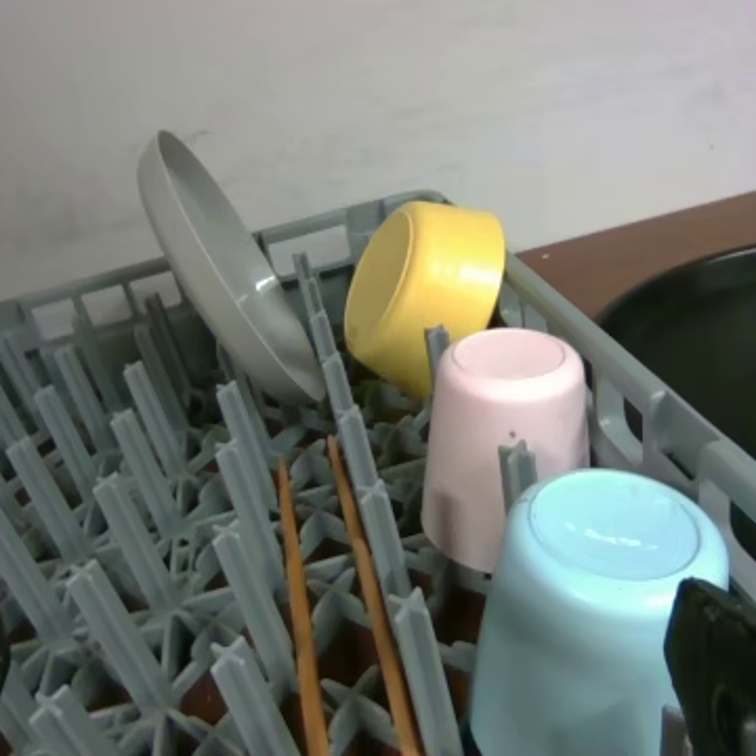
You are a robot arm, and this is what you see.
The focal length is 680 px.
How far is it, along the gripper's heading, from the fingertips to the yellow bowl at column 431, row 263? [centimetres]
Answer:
27.4 centimetres
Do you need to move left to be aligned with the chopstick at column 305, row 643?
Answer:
yep
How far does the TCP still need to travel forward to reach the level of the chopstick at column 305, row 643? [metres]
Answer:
0.130 metres
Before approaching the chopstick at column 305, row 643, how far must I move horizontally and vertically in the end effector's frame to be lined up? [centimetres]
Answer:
left by 1.4 centimetres, down by 14.6 centimetres
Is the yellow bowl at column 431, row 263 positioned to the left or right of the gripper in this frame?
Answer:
right
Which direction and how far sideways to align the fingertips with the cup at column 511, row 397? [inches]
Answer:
right by 2.5 inches
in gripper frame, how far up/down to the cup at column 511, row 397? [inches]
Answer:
down by 1.8 inches
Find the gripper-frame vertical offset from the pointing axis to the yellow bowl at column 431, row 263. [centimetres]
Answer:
down by 3.0 centimetres
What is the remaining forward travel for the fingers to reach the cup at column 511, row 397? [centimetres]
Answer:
15.3 centimetres
